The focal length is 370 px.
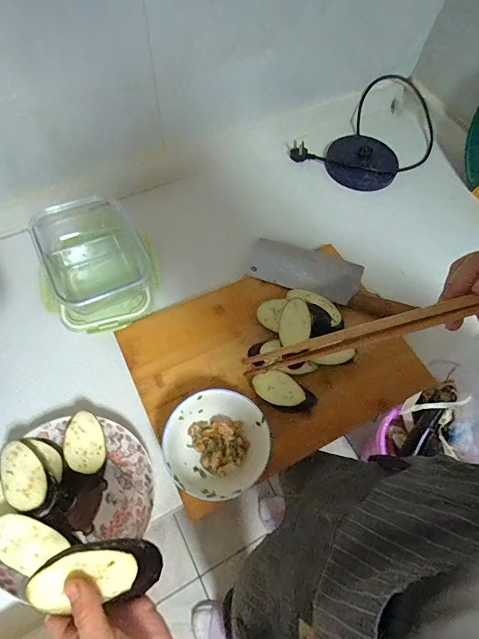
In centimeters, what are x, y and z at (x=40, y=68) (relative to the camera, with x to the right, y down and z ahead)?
(-27.2, -34.4, 51.3)

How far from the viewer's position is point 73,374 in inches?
22.11

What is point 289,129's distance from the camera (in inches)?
31.27

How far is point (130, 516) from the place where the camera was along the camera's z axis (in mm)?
460

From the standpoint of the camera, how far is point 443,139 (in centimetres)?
82.0

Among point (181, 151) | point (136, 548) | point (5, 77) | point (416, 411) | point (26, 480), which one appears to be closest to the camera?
point (136, 548)

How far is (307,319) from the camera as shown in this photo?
1.739ft

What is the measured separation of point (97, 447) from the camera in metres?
0.474

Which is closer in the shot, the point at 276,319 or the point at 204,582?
the point at 276,319

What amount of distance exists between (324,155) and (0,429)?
72.7 cm

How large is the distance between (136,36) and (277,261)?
380 millimetres

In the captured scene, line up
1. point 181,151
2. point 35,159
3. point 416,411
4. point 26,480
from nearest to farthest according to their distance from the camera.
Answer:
point 26,480 < point 35,159 < point 181,151 < point 416,411

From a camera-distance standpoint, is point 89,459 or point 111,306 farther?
point 111,306

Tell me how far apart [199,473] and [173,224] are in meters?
0.480

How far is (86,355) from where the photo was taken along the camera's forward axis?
56.9 centimetres

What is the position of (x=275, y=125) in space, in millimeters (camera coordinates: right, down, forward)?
(74, -402, 776)

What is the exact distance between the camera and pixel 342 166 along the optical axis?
2.430 ft

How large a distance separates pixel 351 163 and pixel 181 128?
334 millimetres

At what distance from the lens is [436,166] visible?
2.389 ft

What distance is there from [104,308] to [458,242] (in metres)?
0.697

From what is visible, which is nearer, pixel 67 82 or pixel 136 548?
pixel 136 548

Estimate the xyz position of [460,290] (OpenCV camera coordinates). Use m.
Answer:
(0.158, -0.021, 0.267)

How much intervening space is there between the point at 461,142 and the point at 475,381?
588mm
